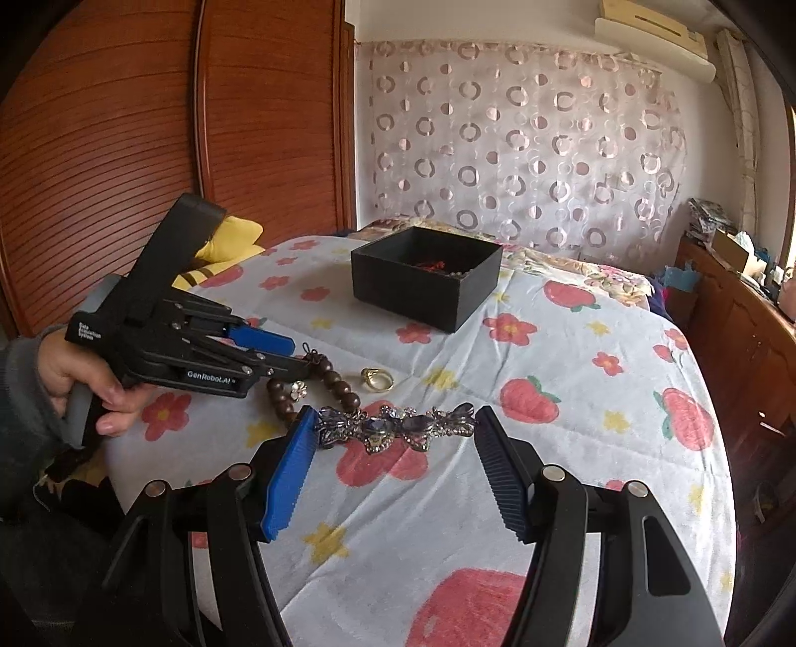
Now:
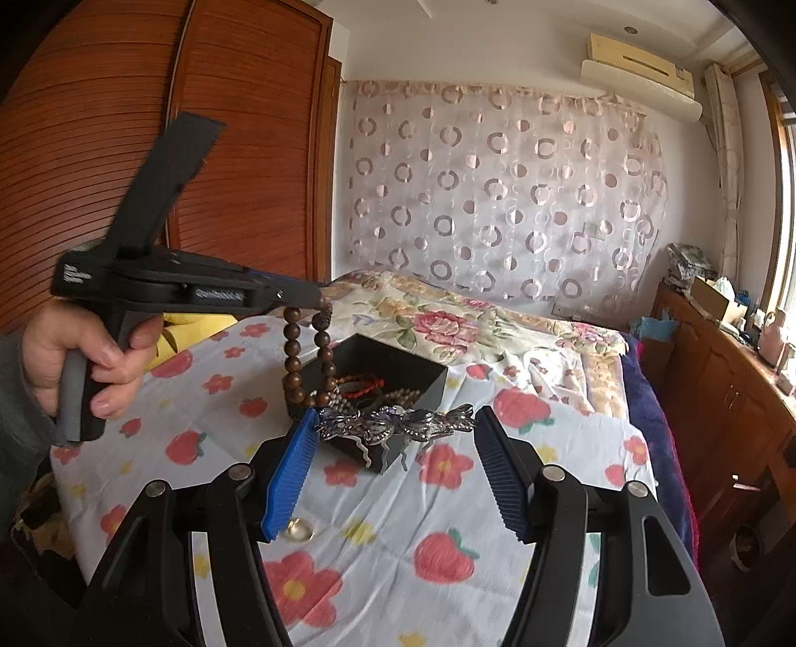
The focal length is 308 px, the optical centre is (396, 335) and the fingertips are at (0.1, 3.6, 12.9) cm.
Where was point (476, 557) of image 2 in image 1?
[558, 401]
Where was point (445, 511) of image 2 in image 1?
[520, 362]
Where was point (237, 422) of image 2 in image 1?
[300, 305]
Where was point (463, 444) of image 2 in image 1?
[524, 315]
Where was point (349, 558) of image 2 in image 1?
[434, 402]
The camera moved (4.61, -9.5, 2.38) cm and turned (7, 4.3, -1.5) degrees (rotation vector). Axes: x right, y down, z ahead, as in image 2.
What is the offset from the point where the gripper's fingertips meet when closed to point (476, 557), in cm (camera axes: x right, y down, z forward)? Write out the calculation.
Same point in image 1: (558, 401)
Lens distortion: too large to triangulate
Depth ≈ 19.0 cm
Right of the camera ≈ 6.3 cm
Down from the camera ≈ 17.5 cm
Offset = (right, down, depth) - fingertips = (6.3, 17.5, 19.0) - (0.1, 3.6, 12.9) = (6.2, 13.9, 6.1) cm
Between the fingers? no
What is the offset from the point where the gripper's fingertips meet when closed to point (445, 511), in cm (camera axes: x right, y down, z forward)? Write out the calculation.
Same point in image 1: (520, 362)
Lens distortion: too large to triangulate
Depth ≈ 23.1 cm
Right of the camera ≈ 4.2 cm
Down from the camera ≈ 15.2 cm
Offset = (right, down, depth) - fingertips = (4.2, 15.2, 23.1) - (0.1, 3.6, 12.9) = (4.1, 11.6, 10.2) cm
Between the fingers? no
